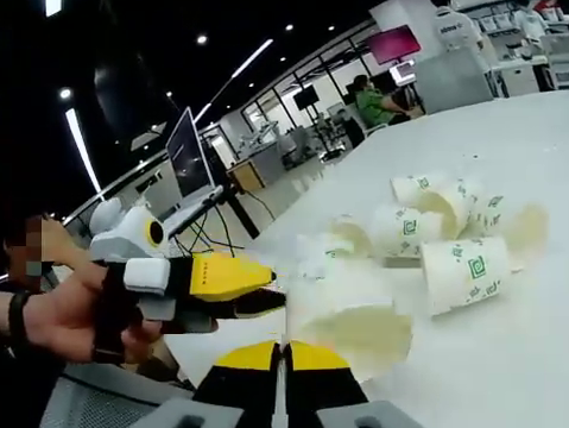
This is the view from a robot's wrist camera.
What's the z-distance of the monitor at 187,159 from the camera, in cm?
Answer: 71
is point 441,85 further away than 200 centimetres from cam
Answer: No
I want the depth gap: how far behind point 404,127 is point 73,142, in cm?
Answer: 220
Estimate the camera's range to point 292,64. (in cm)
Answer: 486
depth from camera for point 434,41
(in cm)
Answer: 277
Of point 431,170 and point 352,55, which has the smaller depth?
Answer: point 431,170
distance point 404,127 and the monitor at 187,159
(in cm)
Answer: 85
